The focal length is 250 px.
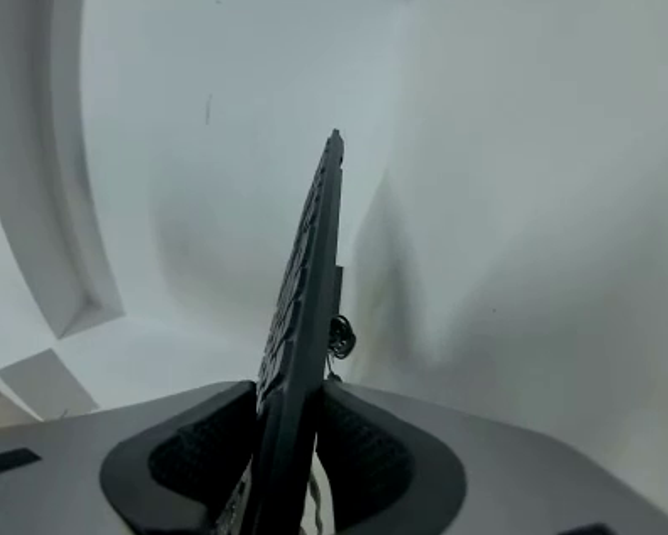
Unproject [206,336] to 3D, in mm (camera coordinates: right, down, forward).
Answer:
(-348, 200, 644)

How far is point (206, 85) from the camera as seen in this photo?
321mm

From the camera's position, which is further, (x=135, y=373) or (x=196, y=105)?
(x=135, y=373)

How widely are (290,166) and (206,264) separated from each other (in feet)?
0.94

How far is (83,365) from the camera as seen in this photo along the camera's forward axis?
0.46 m

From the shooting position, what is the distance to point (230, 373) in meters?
0.61

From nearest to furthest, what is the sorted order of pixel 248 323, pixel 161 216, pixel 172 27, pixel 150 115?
pixel 172 27, pixel 150 115, pixel 161 216, pixel 248 323

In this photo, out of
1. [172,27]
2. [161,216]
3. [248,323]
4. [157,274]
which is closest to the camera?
[172,27]

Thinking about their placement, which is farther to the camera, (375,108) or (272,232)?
(272,232)

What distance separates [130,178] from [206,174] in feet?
0.56

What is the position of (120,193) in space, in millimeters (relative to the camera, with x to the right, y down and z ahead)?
(-438, -153, 402)

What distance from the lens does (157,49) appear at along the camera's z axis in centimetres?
27.1

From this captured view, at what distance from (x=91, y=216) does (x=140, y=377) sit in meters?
0.42

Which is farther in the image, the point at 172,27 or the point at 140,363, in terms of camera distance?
the point at 140,363

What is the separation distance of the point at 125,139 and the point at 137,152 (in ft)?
0.12

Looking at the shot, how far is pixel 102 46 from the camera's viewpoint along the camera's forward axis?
0.24 metres

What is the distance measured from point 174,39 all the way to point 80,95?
236mm

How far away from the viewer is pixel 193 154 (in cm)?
38.2

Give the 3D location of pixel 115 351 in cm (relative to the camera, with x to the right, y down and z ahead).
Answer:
(-57.9, 24.5, 52.3)

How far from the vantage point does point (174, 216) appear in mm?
445

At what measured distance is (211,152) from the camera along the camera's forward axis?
386 mm

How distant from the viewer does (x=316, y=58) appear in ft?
1.05

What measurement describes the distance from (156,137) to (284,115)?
0.790 ft
